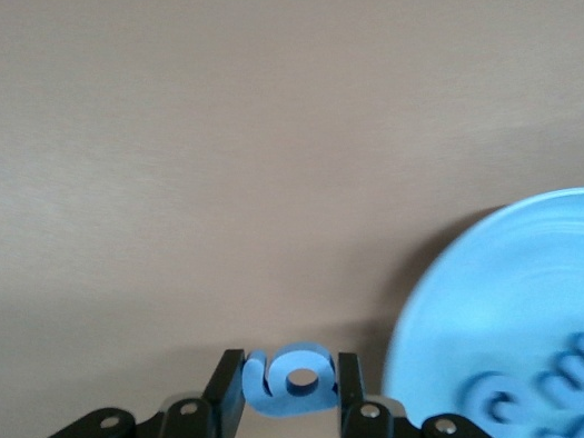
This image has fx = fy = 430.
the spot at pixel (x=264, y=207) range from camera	21.9 centimetres
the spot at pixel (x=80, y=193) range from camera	21.8 centimetres
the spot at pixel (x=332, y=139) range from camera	21.9 centimetres
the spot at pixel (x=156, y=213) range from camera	21.8 centimetres
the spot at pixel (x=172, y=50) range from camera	21.9 centimetres
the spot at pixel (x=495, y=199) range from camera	22.0 centimetres
